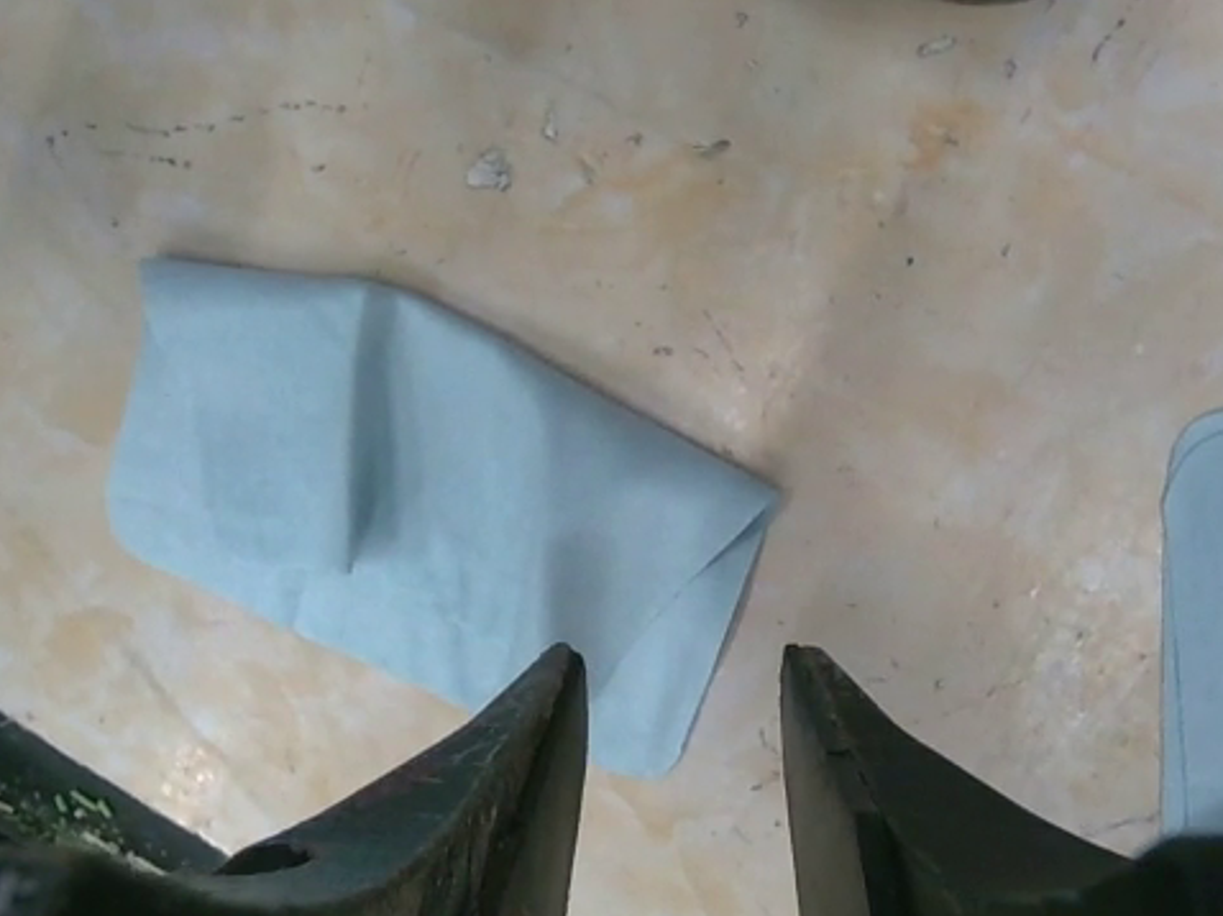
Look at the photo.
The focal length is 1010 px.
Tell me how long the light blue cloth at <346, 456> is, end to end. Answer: About 137 millimeters.
